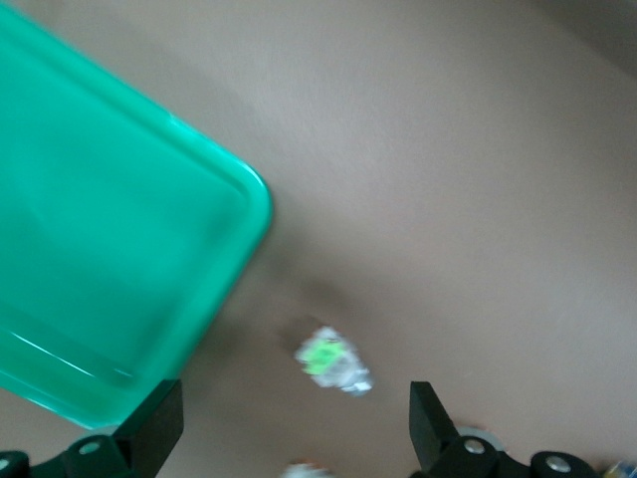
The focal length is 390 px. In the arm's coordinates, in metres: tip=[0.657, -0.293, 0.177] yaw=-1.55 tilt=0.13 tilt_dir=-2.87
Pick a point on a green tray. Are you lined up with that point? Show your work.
Green tray: pixel (133, 221)
Spot straight below the gripper: (303, 268)
Gap right in the image ~ -0.145 m
Gap up in the image ~ 0.047 m
Image right, in the arm's axes = (cos(yaw), sin(yaw)) = (cos(-1.55), sin(-1.55)) = (0.021, -1.000)
Image up, in the arm's axes = (-sin(yaw), cos(yaw)) = (1.000, 0.021)
Move = gap right * image right + gap up * image up = -0.145 * (0.021, -1.000) + 0.047 * (1.000, 0.021) = (0.044, 0.146) m
Goal = tip + move = (0.657, -0.293) + (0.044, 0.146) = (0.701, -0.147) m
Length of the move = sqrt(0.044**2 + 0.146**2) = 0.152 m
Lined up (within 0.02 m)? 0.152 >= 0.02, so no
